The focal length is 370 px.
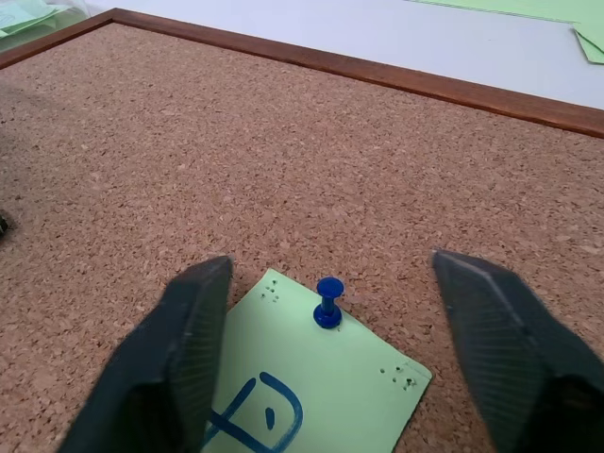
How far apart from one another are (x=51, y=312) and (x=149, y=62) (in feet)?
0.56

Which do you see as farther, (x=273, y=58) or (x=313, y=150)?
(x=273, y=58)

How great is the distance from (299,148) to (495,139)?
0.08m

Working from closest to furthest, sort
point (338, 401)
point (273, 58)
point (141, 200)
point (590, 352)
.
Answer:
point (590, 352)
point (338, 401)
point (141, 200)
point (273, 58)

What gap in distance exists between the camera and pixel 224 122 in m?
0.17

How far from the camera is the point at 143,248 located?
0.12 meters

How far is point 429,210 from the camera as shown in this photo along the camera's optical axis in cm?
12.5

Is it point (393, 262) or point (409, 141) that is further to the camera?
point (409, 141)

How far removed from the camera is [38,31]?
0.29 meters

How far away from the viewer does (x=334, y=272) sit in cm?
11.1

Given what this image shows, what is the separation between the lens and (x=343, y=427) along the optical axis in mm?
83

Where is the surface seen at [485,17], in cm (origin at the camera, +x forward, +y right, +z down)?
(27.7, 14.1, -15.8)

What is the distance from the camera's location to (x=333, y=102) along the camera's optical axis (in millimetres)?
176

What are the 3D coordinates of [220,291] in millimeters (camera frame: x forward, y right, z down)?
(94, -20, 16)

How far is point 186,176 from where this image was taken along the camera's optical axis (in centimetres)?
14.5

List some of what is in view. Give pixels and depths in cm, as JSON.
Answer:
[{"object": "green note", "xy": [325, 401], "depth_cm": 8.7}, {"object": "blue pushpin", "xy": [328, 303], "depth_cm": 9.5}]

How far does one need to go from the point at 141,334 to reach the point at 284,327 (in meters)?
0.04

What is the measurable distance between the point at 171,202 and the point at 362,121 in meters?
0.09
